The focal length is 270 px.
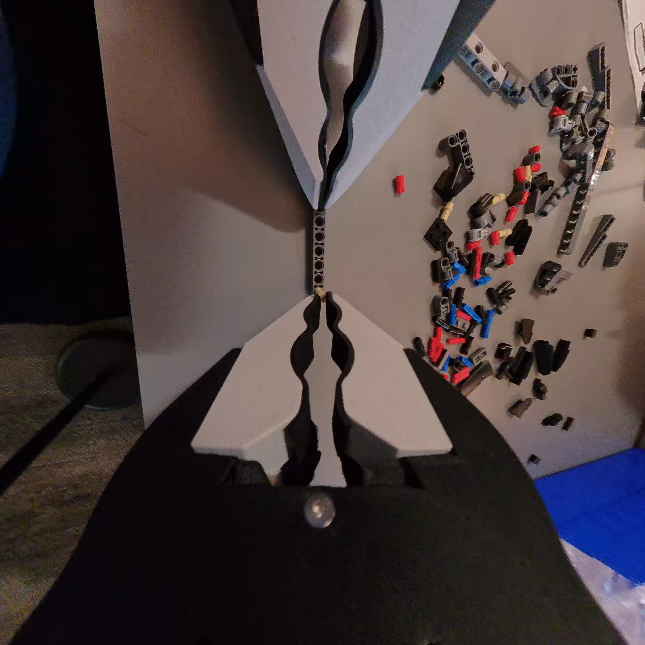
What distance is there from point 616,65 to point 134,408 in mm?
1140

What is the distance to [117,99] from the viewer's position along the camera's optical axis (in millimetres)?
118

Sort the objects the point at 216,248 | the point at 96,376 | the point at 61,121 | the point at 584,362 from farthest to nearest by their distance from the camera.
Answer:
1. the point at 96,376
2. the point at 584,362
3. the point at 61,121
4. the point at 216,248

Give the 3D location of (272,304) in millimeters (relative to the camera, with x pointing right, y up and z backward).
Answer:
(-30, 11, -162)

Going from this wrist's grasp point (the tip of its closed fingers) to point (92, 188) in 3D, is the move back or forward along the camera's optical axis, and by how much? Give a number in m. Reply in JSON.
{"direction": "forward", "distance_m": 0.040}

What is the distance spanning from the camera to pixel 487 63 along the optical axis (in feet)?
0.54

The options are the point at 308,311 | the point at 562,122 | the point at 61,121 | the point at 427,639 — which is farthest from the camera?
the point at 562,122

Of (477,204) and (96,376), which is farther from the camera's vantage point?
(96,376)

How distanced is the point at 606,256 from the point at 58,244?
0.48 m

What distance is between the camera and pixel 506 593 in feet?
0.13

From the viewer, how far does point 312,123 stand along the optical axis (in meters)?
0.10

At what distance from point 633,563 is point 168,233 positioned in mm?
399

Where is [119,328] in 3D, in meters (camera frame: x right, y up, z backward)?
(-0.594, -0.018, -0.790)

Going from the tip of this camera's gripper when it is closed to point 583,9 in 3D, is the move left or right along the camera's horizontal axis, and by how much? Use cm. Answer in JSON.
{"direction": "right", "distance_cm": 18.1}

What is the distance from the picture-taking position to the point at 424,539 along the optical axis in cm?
4.6

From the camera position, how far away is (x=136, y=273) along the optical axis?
0.14 meters

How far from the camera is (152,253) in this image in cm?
13.5

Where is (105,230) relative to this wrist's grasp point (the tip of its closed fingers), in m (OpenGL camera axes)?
(-0.169, 0.056, -0.057)

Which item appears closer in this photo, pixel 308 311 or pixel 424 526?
pixel 424 526

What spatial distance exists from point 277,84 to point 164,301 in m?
0.11

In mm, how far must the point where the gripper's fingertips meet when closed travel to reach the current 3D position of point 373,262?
49

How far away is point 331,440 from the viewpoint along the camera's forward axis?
199mm

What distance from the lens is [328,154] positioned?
0.15 m

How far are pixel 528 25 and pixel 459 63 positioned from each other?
0.06 m

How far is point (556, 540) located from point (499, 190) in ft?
0.73

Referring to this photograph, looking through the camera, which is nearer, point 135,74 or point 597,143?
point 135,74

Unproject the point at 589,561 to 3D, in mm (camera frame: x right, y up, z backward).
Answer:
(231, -207, -235)
